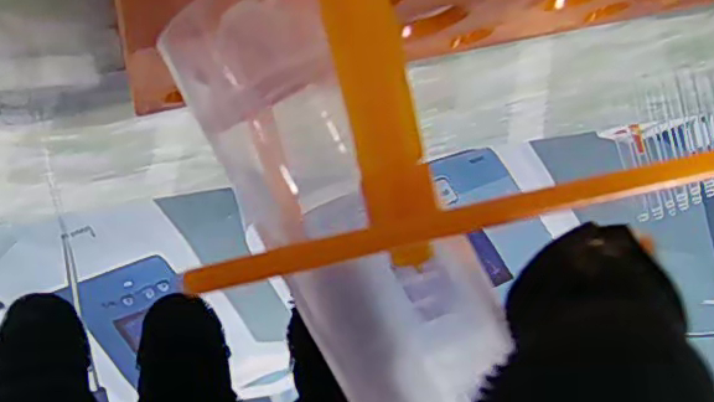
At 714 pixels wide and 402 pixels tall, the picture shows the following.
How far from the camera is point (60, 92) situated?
0.162 meters

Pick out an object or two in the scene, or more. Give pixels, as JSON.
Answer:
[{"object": "clear test tube", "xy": [348, 216]}]

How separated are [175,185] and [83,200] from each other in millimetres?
54

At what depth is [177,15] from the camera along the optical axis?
104 millimetres

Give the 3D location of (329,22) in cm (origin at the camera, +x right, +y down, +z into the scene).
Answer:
(-0.4, -2.3, 9.0)

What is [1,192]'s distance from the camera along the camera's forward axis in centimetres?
25.8

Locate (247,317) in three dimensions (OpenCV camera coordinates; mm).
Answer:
(-88, 93, 537)

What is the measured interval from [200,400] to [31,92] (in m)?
0.091

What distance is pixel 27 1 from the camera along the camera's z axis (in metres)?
0.112

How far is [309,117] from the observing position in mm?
98

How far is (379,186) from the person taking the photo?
0.085 m

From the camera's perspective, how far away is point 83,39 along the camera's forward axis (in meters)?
0.134

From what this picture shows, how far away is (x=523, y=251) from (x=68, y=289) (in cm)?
50.2

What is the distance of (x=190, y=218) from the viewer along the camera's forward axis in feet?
1.687

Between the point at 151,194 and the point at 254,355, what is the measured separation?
0.209 m
